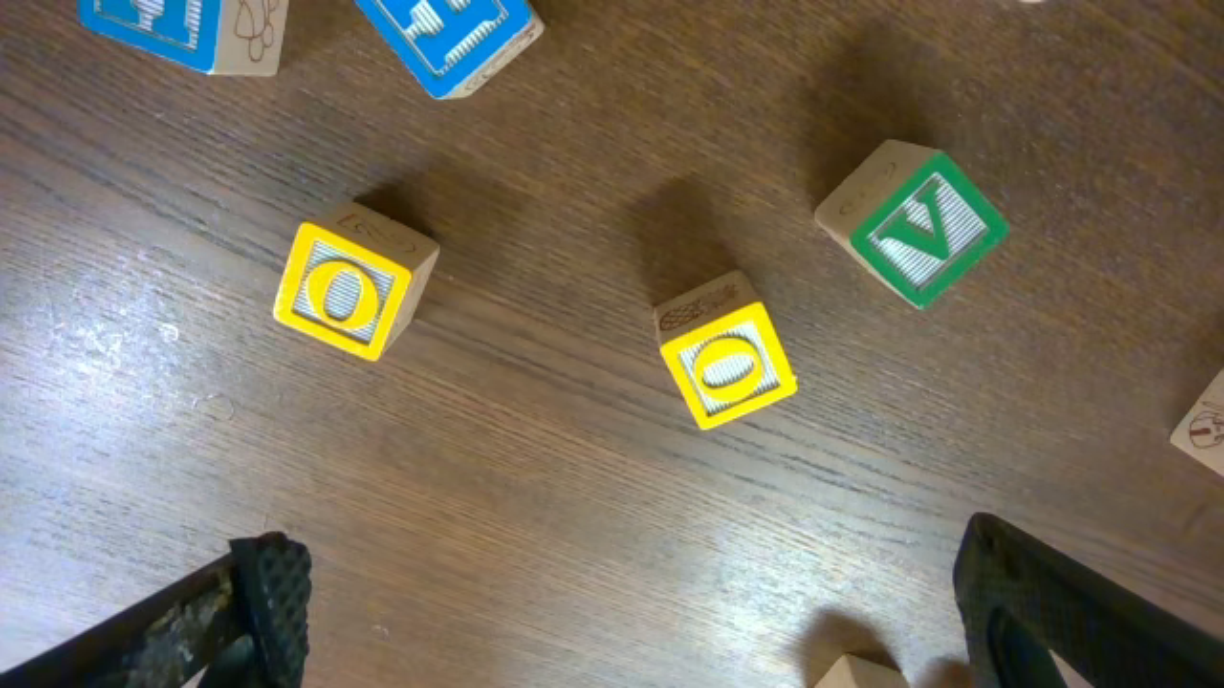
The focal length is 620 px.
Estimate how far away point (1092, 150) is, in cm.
17.6
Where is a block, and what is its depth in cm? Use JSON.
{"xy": [907, 213], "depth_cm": 15.4}
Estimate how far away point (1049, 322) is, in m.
0.197
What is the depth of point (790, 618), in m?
0.247
